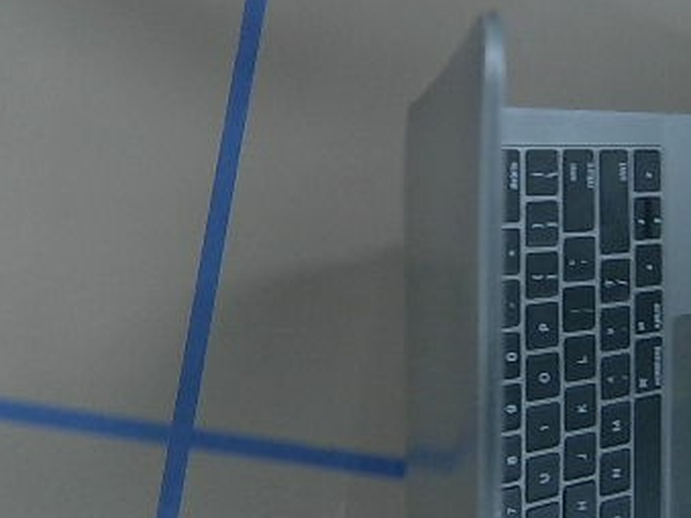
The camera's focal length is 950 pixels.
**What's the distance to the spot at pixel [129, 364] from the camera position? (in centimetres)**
Roughly 45.3cm.

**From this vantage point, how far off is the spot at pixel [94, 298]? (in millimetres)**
Close to 454mm.

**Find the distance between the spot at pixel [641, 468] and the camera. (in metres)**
Estimated at 0.420m.

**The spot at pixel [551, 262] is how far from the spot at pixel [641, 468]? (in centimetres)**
The distance is about 10.4cm.

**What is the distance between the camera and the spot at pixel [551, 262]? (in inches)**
Close to 15.6in.

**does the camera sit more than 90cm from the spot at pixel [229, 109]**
no

